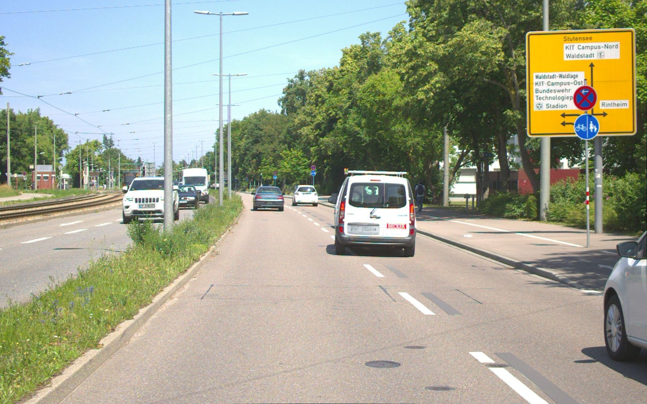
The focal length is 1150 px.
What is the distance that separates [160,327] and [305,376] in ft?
10.7

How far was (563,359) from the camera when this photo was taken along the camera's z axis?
33.0 feet

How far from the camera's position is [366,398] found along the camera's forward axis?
26.1 feet

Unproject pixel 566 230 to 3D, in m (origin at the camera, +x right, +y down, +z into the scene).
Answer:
(7.23, 0.95, 34.08)

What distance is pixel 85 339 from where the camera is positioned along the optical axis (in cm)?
991

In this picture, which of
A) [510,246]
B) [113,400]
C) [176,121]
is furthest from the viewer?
[510,246]

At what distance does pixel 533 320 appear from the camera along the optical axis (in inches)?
504

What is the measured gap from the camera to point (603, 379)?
8.90 meters

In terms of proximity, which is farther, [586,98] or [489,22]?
[489,22]

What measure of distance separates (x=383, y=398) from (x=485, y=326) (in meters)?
4.40

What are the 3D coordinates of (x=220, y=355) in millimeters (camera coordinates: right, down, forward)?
(-876, 1365, 10052)

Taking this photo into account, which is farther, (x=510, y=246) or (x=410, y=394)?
(x=510, y=246)

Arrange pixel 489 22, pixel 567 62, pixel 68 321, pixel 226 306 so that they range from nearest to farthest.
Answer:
pixel 68 321 → pixel 226 306 → pixel 567 62 → pixel 489 22

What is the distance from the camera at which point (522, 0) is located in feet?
167

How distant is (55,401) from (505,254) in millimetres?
18164

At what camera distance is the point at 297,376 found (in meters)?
8.93

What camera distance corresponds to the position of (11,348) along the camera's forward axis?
30.0 ft

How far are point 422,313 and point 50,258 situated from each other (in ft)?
34.1

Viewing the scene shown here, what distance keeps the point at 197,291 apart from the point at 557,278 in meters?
7.27

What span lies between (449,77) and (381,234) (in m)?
21.3

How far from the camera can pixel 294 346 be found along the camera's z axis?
10.6m

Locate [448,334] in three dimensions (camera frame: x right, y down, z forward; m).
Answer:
(1.26, 1.34, 11.43)

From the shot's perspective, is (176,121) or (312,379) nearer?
(312,379)
